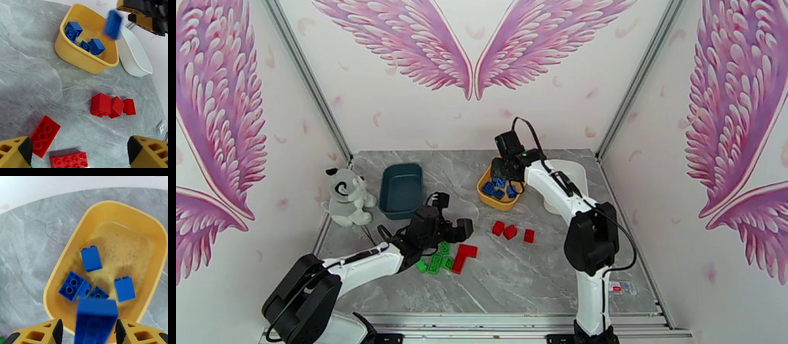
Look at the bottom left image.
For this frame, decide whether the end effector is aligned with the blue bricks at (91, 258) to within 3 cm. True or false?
true
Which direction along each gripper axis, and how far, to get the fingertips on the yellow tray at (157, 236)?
13.3 cm to the right, 3.0 cm up and 15.7 cm forward.
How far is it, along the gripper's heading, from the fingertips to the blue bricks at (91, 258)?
Looks like 15.4 cm.
